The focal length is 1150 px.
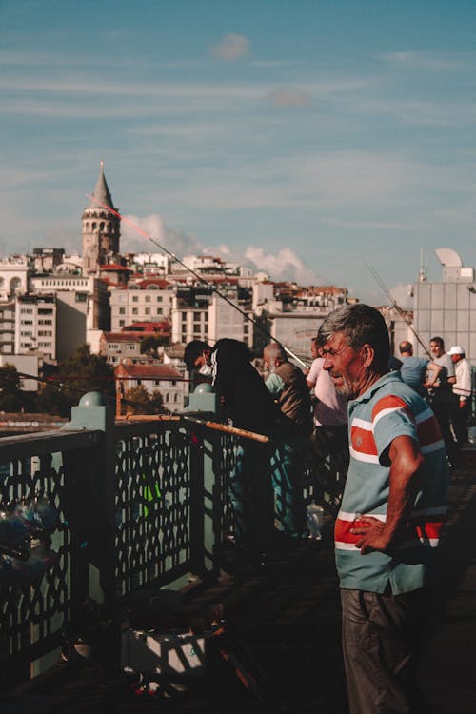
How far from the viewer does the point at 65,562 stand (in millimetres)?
4738

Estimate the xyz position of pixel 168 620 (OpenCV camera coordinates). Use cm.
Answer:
(-29, 111, 486)

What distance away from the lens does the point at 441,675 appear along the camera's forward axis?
4672 mm

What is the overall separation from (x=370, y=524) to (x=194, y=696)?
5.34 feet

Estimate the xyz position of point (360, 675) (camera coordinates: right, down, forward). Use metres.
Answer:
(0.34, 0.89, 3.24)

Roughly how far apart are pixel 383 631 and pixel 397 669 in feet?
0.37

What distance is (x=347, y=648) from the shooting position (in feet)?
10.7

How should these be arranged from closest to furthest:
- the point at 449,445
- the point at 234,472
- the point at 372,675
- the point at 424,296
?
1. the point at 372,675
2. the point at 234,472
3. the point at 449,445
4. the point at 424,296

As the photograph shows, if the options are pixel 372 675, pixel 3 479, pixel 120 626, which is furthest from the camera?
pixel 120 626

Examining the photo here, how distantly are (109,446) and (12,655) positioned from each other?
1099mm

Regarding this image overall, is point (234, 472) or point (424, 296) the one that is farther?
point (424, 296)

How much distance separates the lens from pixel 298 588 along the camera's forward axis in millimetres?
6414

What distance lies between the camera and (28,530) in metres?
4.27

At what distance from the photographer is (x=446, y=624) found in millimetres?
5555

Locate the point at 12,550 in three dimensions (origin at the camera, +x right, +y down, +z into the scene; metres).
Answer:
(-0.81, 0.70, 4.16)

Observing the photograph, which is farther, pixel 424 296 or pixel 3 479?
pixel 424 296

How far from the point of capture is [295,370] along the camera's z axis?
26.8 ft

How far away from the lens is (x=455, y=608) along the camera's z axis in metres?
5.91

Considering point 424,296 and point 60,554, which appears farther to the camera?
point 424,296

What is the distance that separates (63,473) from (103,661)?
809 mm

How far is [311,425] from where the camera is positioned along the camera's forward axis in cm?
817

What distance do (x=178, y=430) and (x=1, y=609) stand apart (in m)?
2.26

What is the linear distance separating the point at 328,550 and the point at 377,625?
4598 mm
